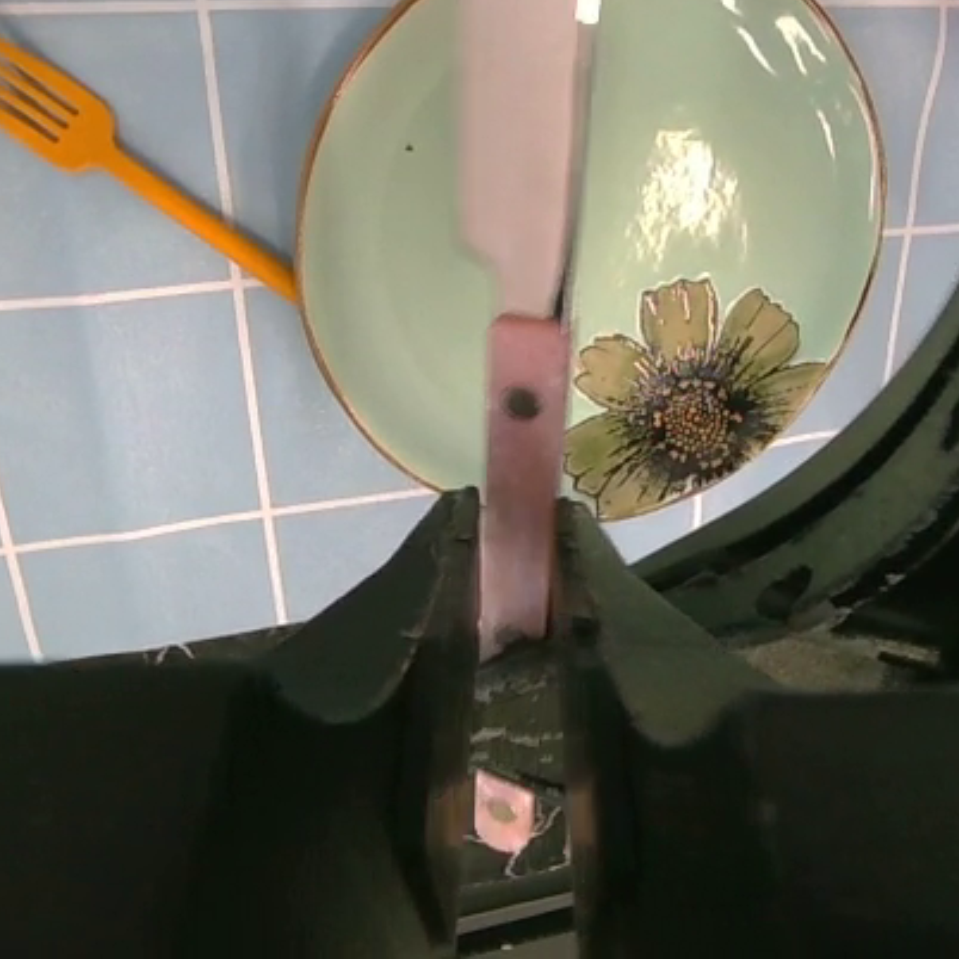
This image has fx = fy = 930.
Q1. If the arm carries something sideways from the fork seen at x=29, y=99 to the pinkish utensil handle seen at x=528, y=349, which direction does it move across the picture, left or right?
A1. right

Q2. If the pinkish utensil handle seen at x=528, y=349 and the fork seen at x=29, y=99 were packed in a box in reverse order from how the photo shows them, which side would the pinkish utensil handle seen at x=528, y=349 be on, right or left?
A2. left

Q3. Reading the photo right to left like a line of Arabic text, do you come to the plate seen at x=733, y=196 after or before the photo's centre?
A3. before

Q4. If the photo were mistakenly rotated 180 degrees and then flipped top-to-bottom, which side of centre would the plate seen at x=733, y=196 be on, left or right?
A4. left

